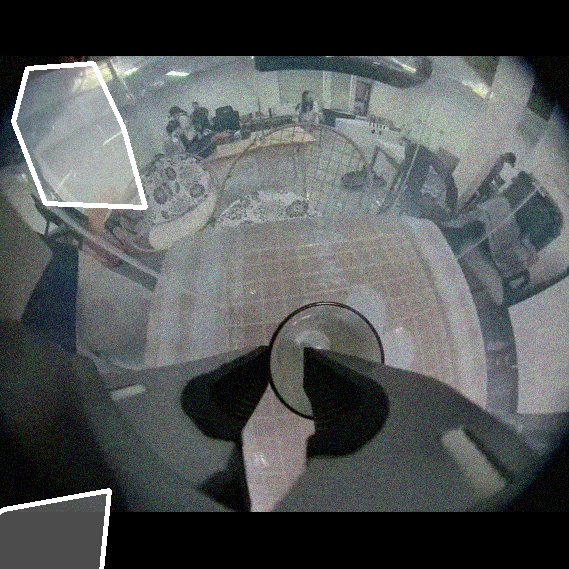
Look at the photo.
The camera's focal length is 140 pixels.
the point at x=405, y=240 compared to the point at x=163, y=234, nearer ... point at x=405, y=240
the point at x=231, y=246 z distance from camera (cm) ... 24.3
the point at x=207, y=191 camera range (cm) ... 58.9
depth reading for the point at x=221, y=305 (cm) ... 20.5
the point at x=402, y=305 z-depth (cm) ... 18.0
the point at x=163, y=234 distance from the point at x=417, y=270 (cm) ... 91.9
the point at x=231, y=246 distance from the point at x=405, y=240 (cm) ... 33.5
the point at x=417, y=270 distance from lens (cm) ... 19.8
